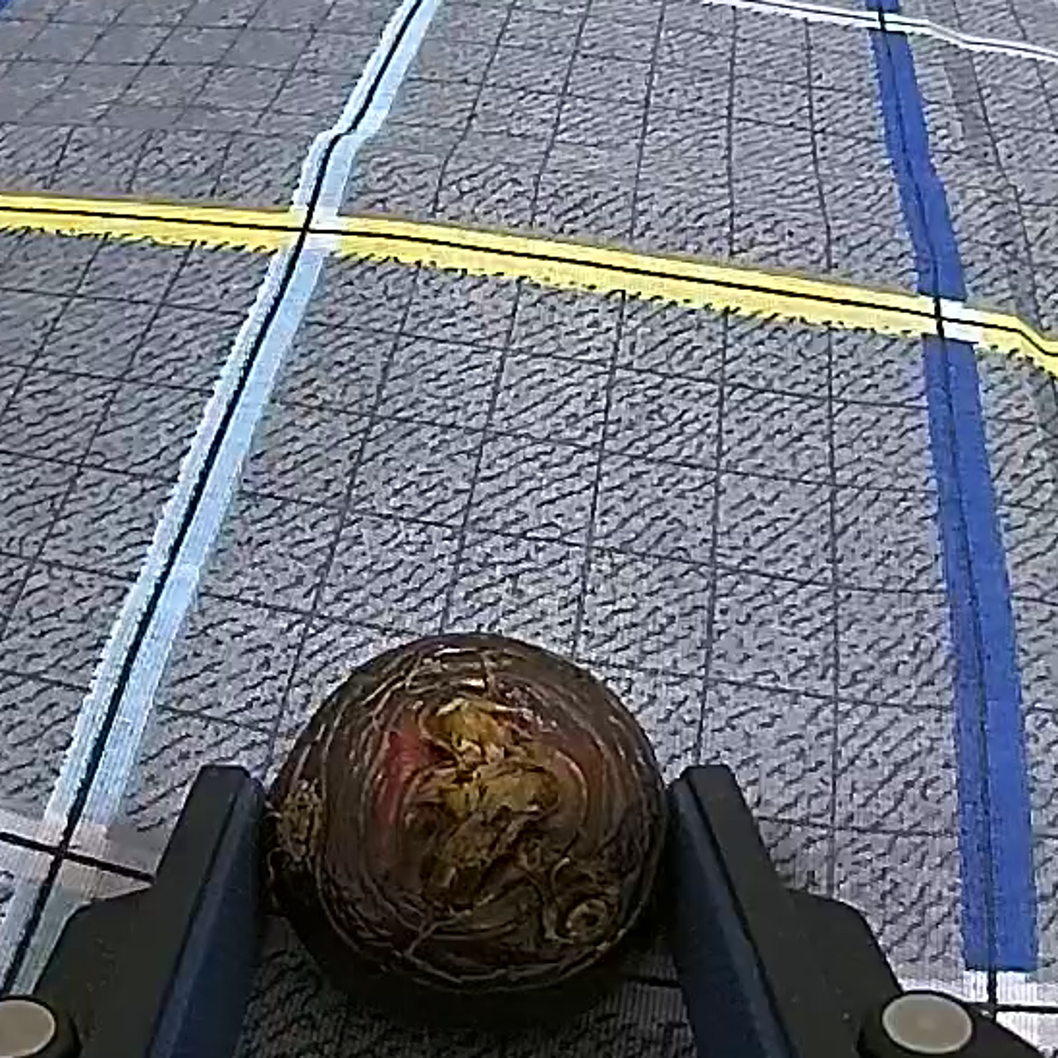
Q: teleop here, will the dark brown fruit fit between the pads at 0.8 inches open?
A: No.
